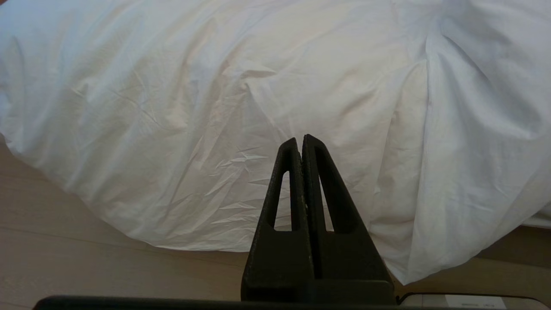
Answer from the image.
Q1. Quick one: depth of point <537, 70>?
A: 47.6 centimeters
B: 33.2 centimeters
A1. B

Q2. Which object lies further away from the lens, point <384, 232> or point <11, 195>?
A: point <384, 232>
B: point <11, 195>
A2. B

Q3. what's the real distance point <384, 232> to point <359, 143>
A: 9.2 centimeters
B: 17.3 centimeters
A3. B

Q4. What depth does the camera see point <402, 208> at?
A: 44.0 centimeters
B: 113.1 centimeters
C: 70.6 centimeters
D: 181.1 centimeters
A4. A

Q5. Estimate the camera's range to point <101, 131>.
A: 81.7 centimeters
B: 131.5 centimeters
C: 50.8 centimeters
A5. C

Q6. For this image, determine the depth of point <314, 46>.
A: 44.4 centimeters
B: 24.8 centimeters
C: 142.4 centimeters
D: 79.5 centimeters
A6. A

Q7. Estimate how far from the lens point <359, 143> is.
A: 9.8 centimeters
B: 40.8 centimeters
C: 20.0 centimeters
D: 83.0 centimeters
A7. B

